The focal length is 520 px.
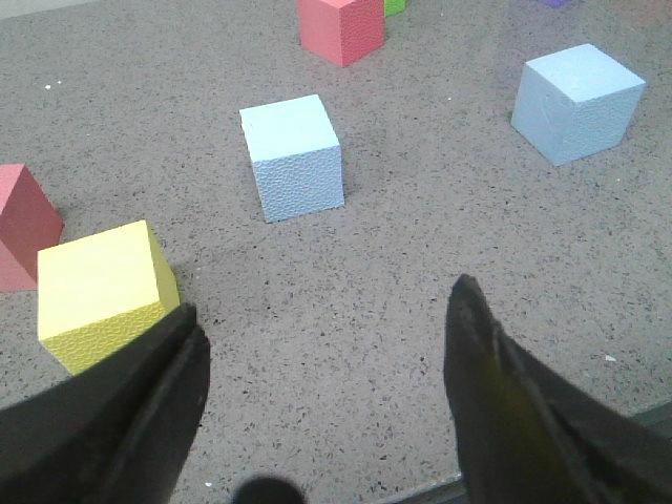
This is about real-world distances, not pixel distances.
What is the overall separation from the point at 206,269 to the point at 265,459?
135 millimetres

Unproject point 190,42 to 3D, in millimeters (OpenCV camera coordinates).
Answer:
(-156, -201, 556)

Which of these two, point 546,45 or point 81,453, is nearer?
point 81,453

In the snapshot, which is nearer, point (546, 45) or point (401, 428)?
point (401, 428)

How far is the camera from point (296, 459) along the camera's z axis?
0.268 meters

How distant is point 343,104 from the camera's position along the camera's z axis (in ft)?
1.533

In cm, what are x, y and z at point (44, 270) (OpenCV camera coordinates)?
(-15.8, 2.1, 28.3)

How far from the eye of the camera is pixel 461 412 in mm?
107

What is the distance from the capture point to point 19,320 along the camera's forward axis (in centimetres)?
33.5

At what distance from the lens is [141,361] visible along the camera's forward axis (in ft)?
0.279

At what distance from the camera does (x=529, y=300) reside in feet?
1.055

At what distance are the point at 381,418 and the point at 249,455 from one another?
2.82 inches

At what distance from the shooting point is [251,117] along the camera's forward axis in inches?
14.42

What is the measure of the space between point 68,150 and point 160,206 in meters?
0.118

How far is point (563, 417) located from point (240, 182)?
35.8 centimetres

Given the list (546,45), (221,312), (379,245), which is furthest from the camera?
(546,45)

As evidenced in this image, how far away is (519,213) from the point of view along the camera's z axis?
36.8 cm
